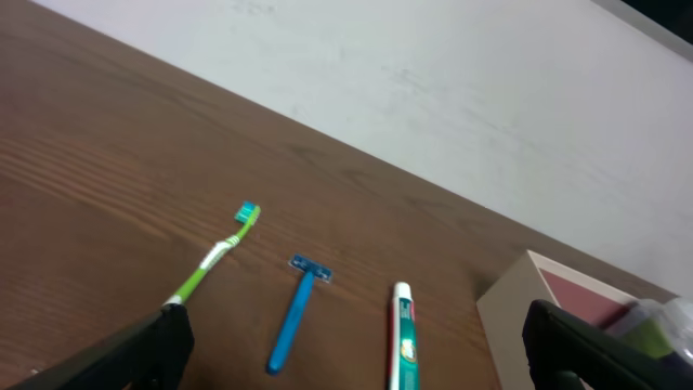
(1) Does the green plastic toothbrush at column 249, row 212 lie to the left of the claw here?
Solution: yes
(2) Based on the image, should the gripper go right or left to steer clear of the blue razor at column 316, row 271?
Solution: right
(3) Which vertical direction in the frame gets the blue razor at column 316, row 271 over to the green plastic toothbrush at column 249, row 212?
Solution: up
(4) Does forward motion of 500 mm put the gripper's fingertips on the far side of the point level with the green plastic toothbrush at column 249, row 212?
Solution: yes
